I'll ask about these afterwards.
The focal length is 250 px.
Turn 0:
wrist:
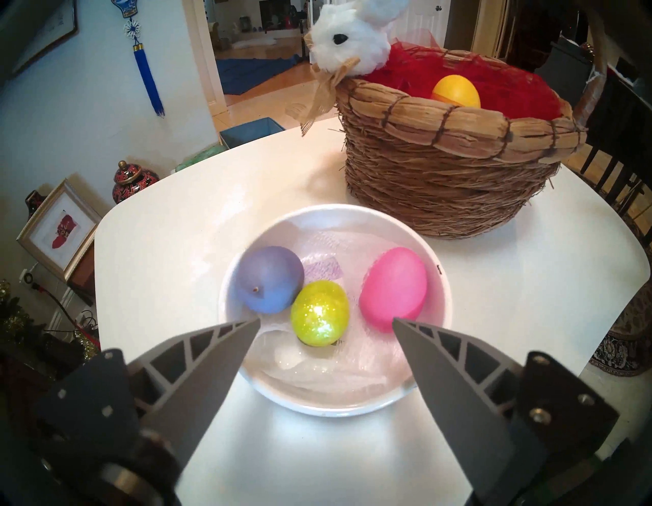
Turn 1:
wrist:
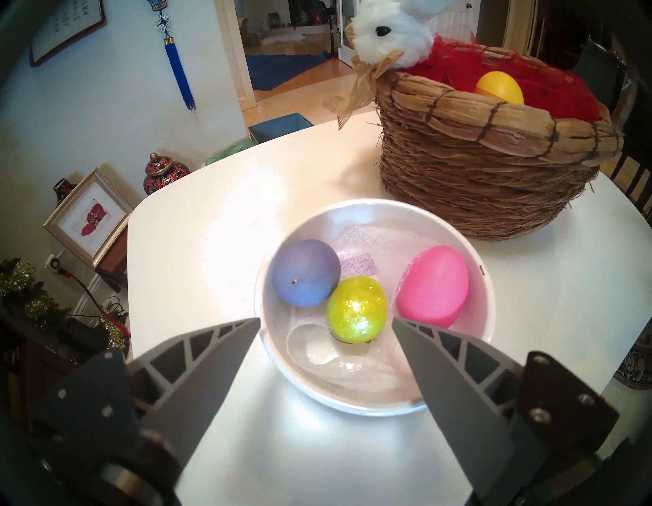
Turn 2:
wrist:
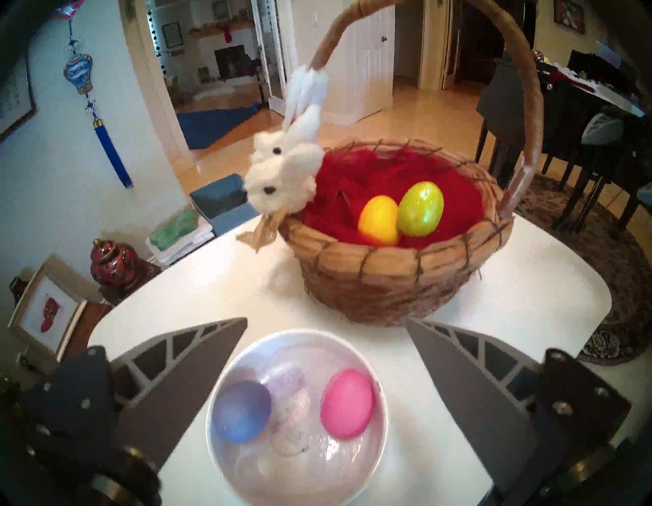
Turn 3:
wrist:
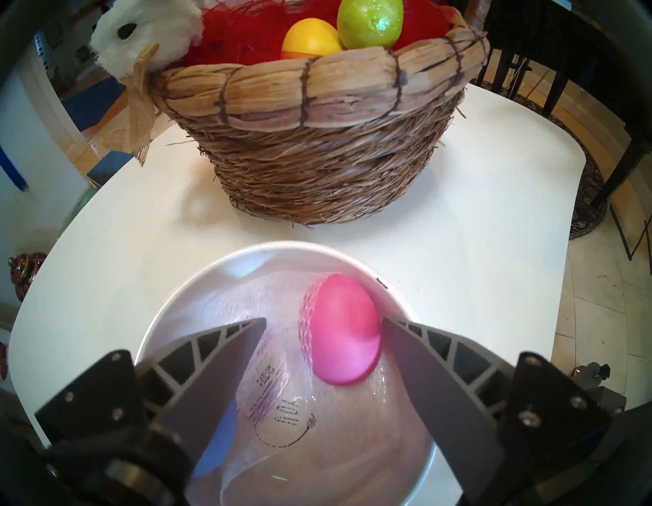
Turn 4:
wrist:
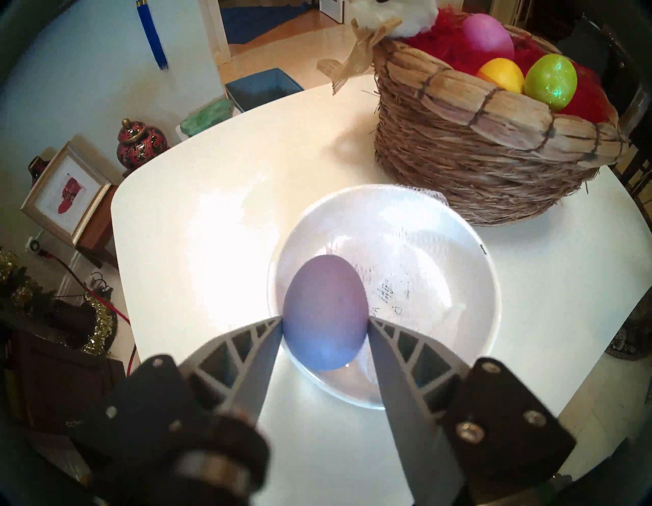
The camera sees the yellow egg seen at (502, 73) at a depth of 13.8 cm.
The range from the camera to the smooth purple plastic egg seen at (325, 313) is 11.3 cm.
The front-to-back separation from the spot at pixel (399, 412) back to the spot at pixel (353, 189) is 9.6 cm.
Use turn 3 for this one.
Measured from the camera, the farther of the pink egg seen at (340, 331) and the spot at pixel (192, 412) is the pink egg seen at (340, 331).
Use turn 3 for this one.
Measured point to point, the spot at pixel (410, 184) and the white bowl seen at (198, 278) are 17.1 cm apart.
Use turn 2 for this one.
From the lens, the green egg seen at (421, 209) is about 18.6 cm away.
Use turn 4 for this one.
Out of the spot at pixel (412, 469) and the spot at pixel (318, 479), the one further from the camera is the spot at pixel (318, 479).
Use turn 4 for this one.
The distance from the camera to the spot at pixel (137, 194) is 25.0 cm.
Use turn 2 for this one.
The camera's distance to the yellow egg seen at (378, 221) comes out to 20.9 cm.
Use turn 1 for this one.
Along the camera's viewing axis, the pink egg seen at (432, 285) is 13.7 cm out.
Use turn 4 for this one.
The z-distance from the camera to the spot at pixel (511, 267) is 20.0 cm.
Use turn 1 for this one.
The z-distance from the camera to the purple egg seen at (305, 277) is 14.0 cm.
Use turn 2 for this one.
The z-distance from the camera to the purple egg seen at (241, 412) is 16.5 cm.
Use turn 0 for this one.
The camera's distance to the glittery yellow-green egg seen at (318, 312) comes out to 13.6 cm.
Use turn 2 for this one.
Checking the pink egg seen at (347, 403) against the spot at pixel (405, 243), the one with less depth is the pink egg seen at (347, 403).
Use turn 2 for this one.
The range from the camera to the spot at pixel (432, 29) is 328.3 cm.
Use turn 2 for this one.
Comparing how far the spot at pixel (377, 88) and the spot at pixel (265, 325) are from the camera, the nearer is the spot at pixel (265, 325).
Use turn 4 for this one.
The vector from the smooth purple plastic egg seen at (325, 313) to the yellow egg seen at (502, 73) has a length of 19.3 cm.
